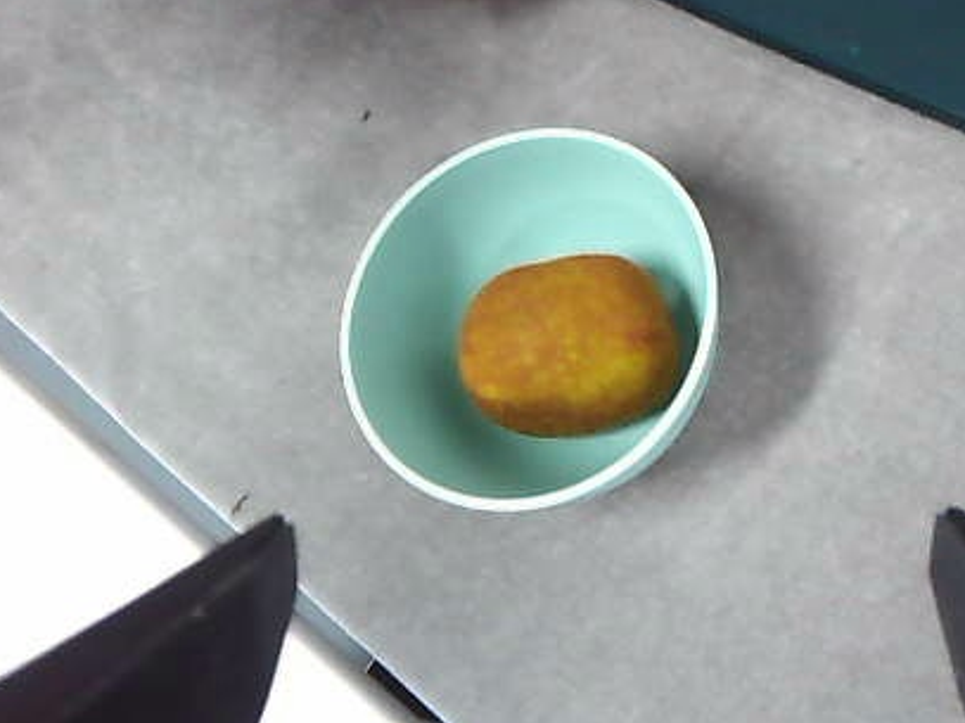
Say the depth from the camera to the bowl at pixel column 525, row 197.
About 367 millimetres
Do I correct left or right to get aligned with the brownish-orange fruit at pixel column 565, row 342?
Left
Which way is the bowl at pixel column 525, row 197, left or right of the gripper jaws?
Left
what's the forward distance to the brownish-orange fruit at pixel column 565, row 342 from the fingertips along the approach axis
About 192 millimetres
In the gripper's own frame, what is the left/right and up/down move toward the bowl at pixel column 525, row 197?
Left: 31 millimetres; down: 31 millimetres
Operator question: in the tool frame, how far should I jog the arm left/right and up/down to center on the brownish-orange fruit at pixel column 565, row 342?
Left: 15 millimetres; down: 60 millimetres
